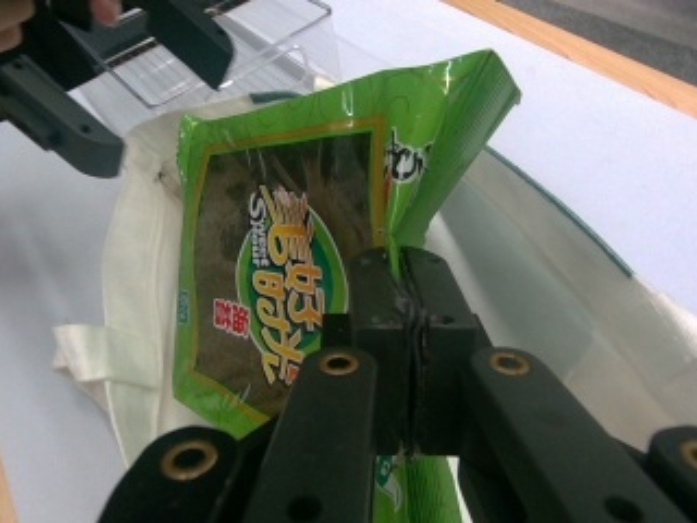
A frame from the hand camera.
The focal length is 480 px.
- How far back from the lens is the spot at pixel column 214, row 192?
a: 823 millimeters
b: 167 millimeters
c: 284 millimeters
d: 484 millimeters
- b
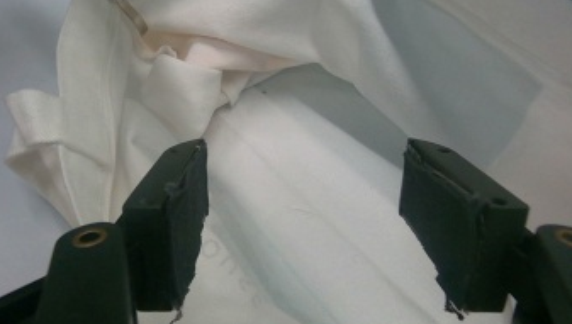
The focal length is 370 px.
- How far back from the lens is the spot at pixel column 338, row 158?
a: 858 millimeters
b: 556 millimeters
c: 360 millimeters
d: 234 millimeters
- d
